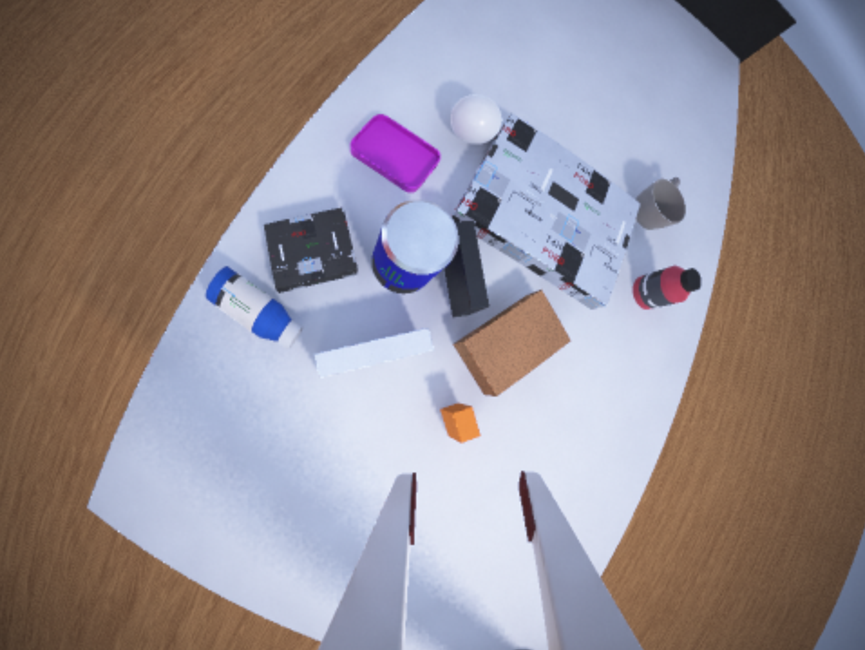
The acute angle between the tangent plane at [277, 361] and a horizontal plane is 0°.
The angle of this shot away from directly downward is 15°.
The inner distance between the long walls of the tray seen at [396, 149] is 2.6 inches.
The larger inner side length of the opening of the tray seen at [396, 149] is 4.0 inches.
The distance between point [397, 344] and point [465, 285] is 3.7 inches.
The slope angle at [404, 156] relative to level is 0°.
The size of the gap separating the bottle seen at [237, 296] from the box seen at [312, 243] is 0.4 inches.
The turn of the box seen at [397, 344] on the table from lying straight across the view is 14°.
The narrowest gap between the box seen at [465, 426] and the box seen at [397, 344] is 2.7 inches.
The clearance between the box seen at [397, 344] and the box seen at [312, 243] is 3.1 inches.
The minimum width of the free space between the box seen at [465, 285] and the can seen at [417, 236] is 0.5 inches.
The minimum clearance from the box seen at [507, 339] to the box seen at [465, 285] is 0.7 inches.
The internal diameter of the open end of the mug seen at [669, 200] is 2.6 inches.
